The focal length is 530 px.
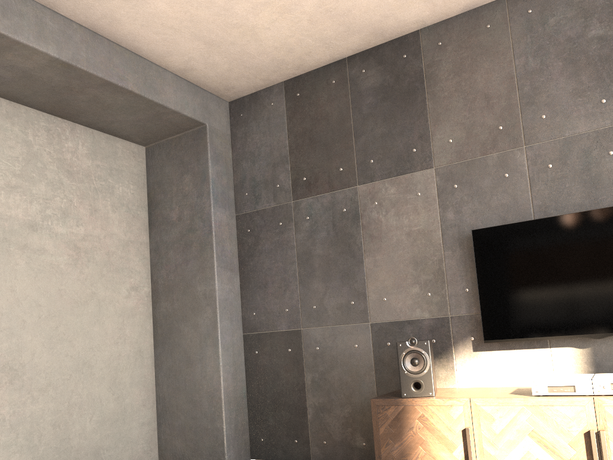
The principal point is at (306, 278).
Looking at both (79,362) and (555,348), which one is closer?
(555,348)

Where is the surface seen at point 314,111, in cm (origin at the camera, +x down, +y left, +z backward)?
(-132, -6, -417)

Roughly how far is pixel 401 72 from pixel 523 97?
2.91ft

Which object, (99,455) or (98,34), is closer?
(98,34)

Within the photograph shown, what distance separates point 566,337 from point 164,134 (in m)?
3.45

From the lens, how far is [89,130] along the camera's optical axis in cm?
426

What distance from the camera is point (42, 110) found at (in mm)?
3900

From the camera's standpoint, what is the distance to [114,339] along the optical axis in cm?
421

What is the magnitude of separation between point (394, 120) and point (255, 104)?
1.31 metres

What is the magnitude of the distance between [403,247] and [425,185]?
0.45m

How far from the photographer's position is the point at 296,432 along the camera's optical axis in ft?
13.4

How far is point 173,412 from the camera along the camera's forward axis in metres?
4.38

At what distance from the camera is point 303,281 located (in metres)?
4.13

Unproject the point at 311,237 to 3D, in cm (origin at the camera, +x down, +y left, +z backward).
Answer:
(-32, -4, -412)

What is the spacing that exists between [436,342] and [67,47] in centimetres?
302

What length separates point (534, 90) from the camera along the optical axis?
3.32 m

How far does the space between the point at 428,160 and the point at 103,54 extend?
231 cm

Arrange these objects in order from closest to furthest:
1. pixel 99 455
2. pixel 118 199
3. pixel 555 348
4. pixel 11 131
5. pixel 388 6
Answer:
pixel 555 348 → pixel 388 6 → pixel 11 131 → pixel 99 455 → pixel 118 199

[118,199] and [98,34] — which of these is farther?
[118,199]

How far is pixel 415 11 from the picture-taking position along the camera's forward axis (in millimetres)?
3536

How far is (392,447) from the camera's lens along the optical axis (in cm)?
313

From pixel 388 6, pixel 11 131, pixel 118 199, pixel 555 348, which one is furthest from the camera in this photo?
pixel 118 199

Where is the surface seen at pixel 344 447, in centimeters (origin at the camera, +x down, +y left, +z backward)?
(123, -28, -387)
